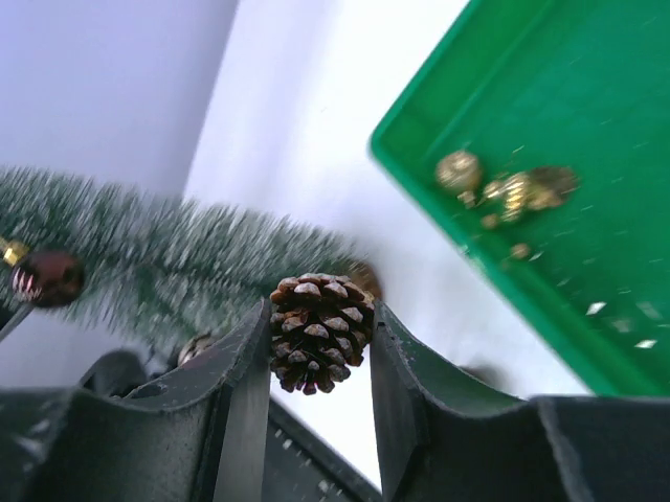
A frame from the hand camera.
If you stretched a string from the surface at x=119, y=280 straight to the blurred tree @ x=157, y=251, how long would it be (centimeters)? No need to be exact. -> My estimate is 3 cm.
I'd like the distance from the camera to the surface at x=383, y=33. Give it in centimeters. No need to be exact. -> 45 cm.
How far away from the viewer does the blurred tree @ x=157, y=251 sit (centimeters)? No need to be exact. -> Looks like 28 cm.
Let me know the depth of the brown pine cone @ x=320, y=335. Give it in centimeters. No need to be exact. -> Roughly 13 cm from the viewpoint.
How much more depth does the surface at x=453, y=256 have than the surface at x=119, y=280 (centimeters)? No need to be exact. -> It's 7 cm deeper.
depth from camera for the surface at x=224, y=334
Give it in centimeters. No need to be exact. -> About 31 cm.
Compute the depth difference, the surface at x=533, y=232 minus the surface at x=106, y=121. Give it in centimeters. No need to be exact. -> Just about -40 cm.
